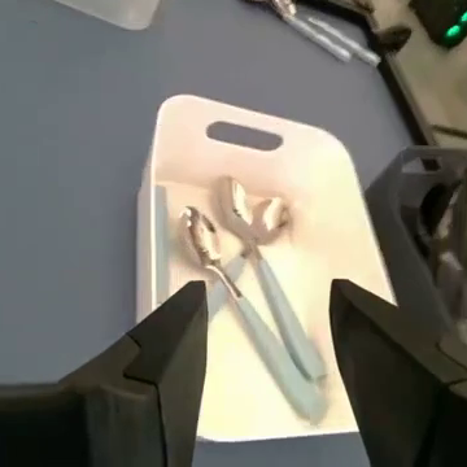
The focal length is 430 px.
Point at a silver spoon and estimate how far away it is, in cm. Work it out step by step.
Pixel: (304, 395)
Endpoints: (184, 212), (318, 420)
Apparent span = √((318 − 184)² + (420 − 212)²) = 247 px
Real span ≈ 15.9 cm
Distance from the camera = focal length × real span / apparent span = 430 × 15.9 / 247 = 27.7 cm
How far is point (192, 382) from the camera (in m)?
0.085
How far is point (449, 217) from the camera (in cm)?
38.4
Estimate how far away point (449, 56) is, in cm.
294.7
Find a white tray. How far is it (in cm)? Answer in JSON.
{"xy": [326, 251], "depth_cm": 30.1}
